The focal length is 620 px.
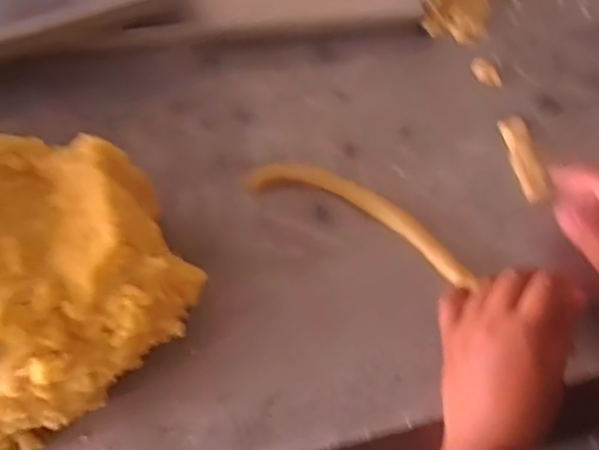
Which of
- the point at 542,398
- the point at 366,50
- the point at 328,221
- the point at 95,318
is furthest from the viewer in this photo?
the point at 366,50

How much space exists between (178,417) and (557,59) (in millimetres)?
477

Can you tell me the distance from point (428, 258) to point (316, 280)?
95 millimetres

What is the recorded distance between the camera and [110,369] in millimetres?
492

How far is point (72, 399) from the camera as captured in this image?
0.494m

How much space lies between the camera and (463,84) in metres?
0.593

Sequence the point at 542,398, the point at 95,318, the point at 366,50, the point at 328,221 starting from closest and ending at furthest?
1. the point at 542,398
2. the point at 95,318
3. the point at 328,221
4. the point at 366,50

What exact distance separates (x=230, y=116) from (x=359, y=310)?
0.781 feet

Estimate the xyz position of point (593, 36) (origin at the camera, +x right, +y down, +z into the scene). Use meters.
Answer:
(0.306, -0.198, 0.602)

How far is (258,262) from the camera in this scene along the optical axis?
55.1 centimetres

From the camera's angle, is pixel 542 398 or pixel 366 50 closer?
pixel 542 398

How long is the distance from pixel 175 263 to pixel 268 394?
0.123 meters

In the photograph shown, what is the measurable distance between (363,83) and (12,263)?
1.087 ft

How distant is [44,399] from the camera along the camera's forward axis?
19.15 inches

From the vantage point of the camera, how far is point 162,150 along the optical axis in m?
0.626

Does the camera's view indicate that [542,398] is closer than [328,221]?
Yes

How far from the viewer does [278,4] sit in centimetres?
68.9

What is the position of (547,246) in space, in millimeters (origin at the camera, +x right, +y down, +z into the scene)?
(206, 18, 488)

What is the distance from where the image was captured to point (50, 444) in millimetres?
522

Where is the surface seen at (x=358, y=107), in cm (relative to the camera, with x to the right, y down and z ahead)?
(6.1, -11.3, 60.6)

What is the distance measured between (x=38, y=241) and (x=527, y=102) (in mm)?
425

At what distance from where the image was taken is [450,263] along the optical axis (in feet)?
1.650
